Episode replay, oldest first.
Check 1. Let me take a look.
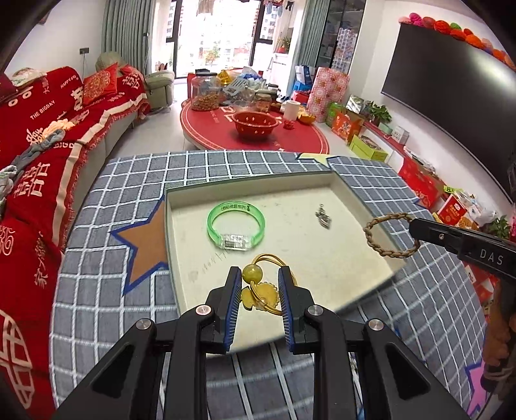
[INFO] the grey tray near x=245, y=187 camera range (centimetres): 29.3
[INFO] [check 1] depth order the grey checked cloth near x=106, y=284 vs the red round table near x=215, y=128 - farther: red round table
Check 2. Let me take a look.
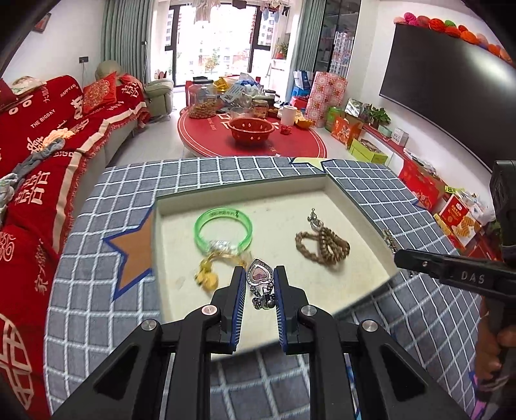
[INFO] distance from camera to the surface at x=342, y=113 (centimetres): 207.1
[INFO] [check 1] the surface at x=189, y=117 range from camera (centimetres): 81.5
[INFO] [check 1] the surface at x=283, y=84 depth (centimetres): 297.5
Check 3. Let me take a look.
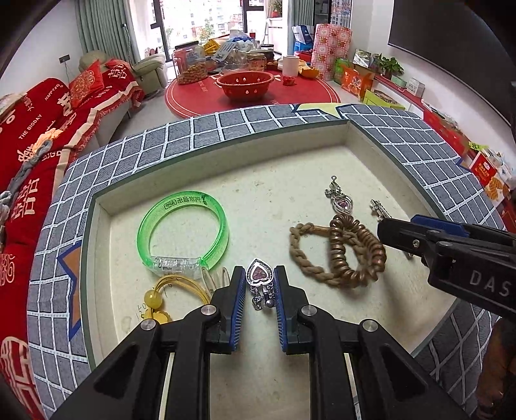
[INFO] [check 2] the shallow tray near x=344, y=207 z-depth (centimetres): 31.3
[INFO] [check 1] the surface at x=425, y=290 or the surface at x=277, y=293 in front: surface at x=277, y=293
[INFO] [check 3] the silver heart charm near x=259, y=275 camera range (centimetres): 12.4
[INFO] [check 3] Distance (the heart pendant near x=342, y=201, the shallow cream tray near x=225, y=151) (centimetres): 11.3
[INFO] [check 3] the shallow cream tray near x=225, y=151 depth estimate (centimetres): 17.1
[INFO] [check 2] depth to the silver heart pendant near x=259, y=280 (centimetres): 12.3
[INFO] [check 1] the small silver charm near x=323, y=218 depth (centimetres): 28.9
